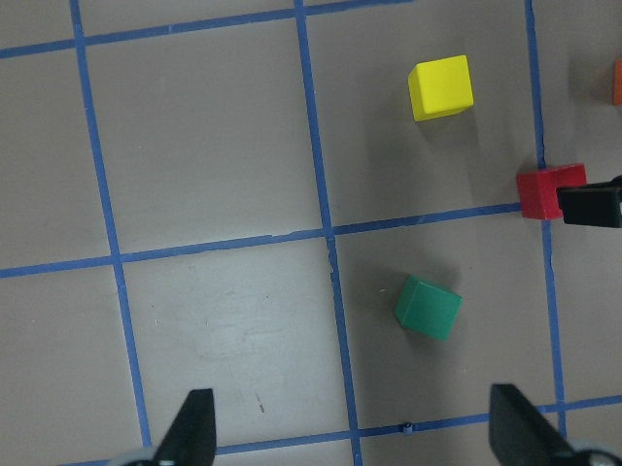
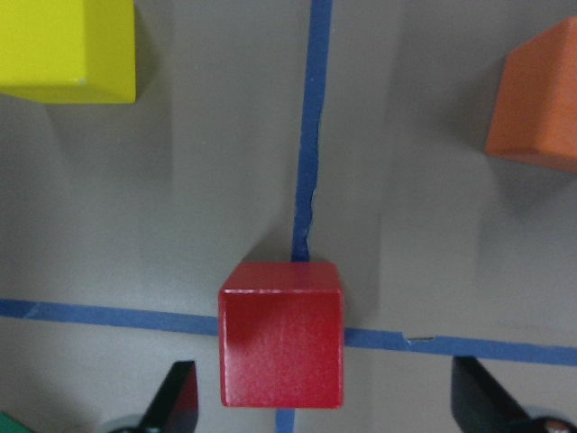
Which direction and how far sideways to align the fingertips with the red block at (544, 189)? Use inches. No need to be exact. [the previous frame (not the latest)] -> right by 8 inches
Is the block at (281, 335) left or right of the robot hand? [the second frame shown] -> left
